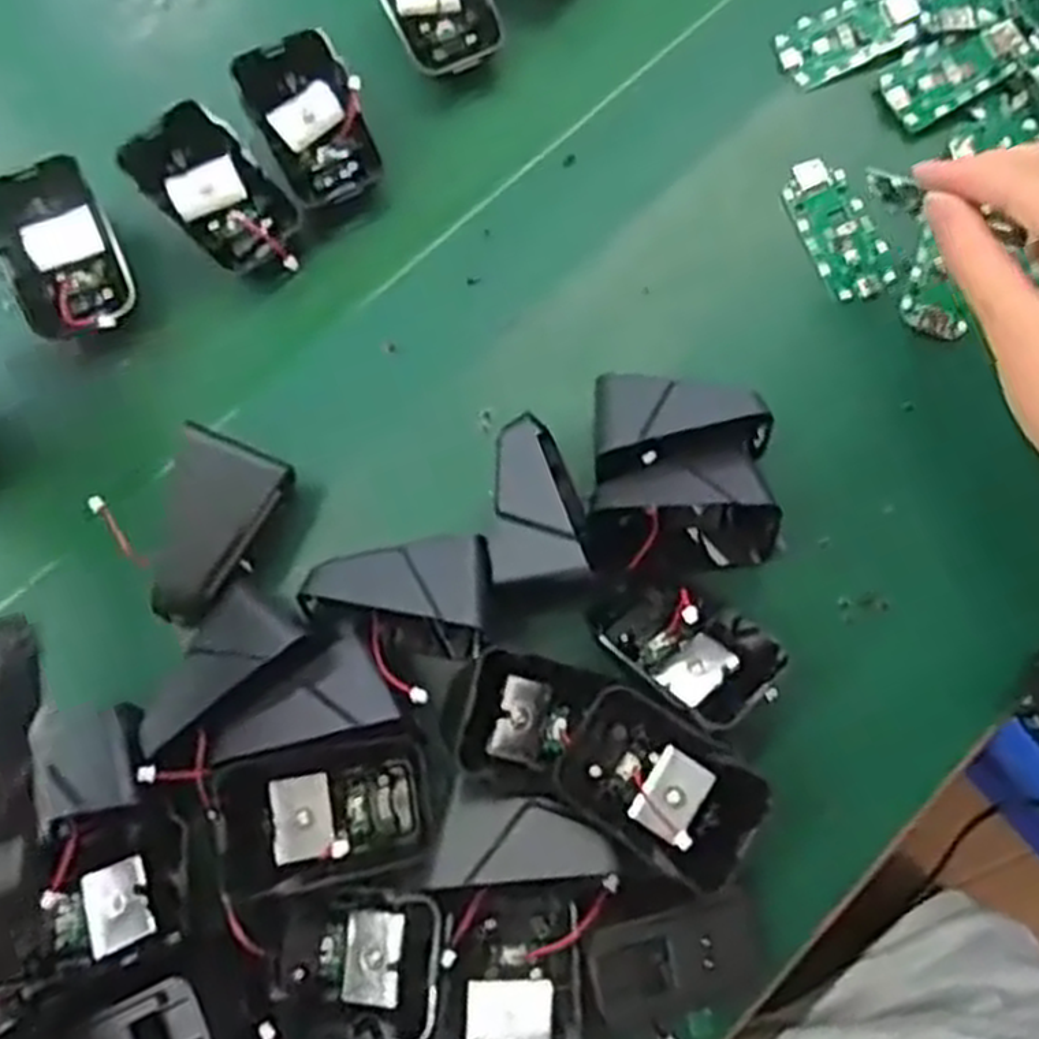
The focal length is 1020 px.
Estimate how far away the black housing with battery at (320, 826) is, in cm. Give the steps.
Opposite edges: (214, 833), (425, 795)
Physical span ≈ 7.3 cm
Span in pixels = √((425 - 214)² + (833 - 795)²) = 214 px
Distance = focal length × physical span / span in pixels = 1020 × 7.3 / 214 = 34.8 cm
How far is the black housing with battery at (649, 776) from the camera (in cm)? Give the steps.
Opposite edges: (572, 732), (749, 847)
Physical span ≈ 7.3 cm
Span in pixels = √((749 - 572)² + (847 - 732)²) = 211 px
Distance = focal length × physical span / span in pixels = 1020 × 7.3 / 211 = 35.3 cm
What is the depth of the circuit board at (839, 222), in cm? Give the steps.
Opposite edges: (801, 162), (874, 298)
Physical span ≈ 6.6 cm
Span in pixels = √((874 - 801)² + (298 - 162)²) = 154 px
Distance = focal length × physical span / span in pixels = 1020 × 6.6 / 154 = 43.7 cm
